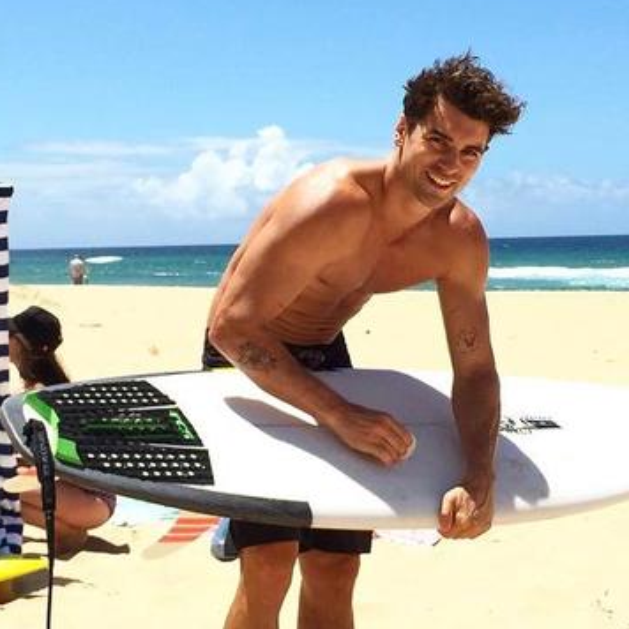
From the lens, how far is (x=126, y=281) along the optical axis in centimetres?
4884

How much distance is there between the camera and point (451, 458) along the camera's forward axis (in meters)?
2.96

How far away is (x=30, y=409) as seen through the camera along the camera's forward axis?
2980mm

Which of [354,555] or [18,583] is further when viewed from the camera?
[18,583]

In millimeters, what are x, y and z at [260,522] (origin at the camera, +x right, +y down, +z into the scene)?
(-116, 450, 2651)

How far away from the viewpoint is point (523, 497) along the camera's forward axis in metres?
2.98

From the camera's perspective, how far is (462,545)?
5474mm

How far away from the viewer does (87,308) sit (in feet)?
69.5

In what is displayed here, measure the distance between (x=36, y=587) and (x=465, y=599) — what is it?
171 cm

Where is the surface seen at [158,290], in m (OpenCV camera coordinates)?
(-3.56, -0.55, 27.63)

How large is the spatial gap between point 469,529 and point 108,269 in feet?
214

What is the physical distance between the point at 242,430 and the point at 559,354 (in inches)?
430

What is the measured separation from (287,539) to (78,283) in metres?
30.6

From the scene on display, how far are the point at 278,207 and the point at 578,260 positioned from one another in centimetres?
6427

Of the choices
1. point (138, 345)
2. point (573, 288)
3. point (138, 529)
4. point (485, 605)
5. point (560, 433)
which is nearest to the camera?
point (560, 433)

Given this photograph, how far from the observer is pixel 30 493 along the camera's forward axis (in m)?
5.55

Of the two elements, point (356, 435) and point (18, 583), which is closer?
point (356, 435)

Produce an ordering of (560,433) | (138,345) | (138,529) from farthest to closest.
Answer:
(138,345) → (138,529) → (560,433)

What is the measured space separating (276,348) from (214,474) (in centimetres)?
32

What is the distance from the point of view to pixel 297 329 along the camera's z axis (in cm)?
310

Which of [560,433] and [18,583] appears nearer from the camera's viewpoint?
[560,433]

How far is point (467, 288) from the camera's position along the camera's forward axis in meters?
2.99

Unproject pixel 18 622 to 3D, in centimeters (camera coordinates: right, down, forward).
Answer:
(-106, 111, 442)
